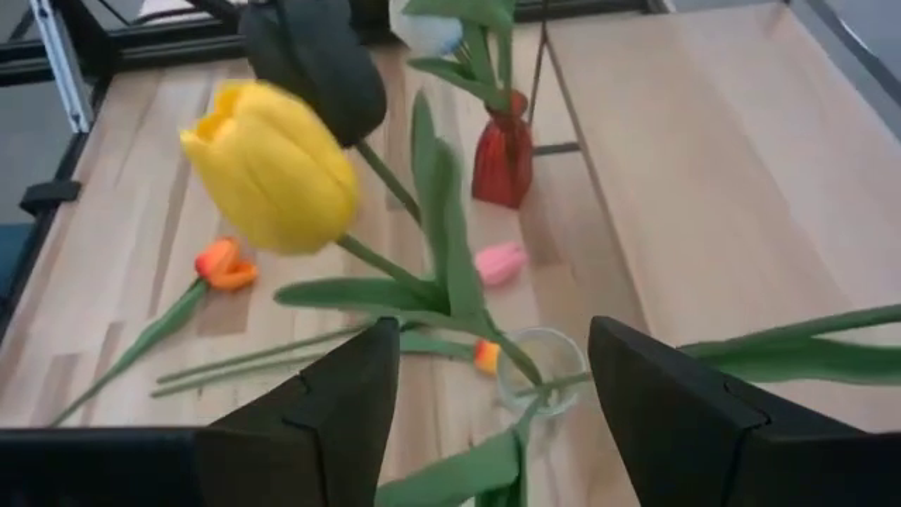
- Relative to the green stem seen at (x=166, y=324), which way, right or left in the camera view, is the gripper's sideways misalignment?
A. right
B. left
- A
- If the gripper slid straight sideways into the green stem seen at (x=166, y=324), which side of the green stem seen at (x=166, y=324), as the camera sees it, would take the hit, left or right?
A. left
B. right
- B
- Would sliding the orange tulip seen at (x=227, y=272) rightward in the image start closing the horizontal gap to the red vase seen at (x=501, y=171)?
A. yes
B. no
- A
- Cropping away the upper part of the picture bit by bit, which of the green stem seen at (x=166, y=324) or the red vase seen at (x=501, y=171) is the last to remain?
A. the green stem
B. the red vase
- A
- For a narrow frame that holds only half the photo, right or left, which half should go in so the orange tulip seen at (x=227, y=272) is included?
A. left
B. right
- A
